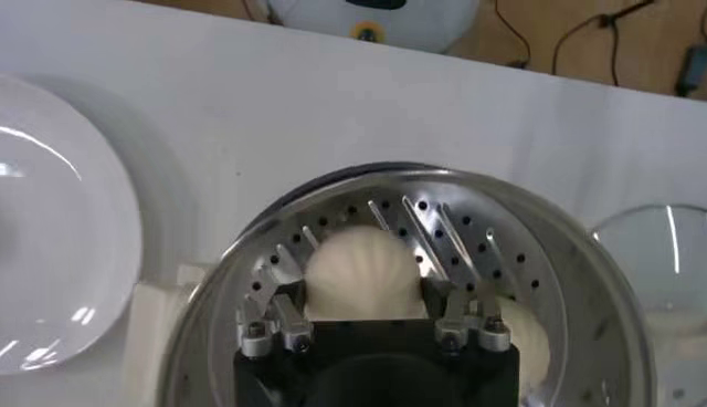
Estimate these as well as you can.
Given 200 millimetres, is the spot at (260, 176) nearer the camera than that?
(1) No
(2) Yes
(1) No
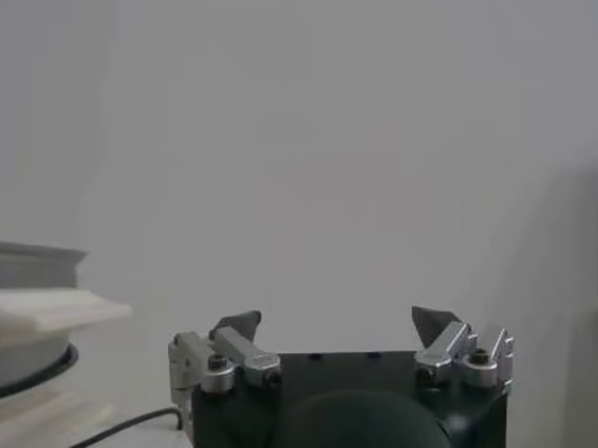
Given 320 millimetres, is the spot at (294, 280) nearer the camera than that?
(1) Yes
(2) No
(2) No
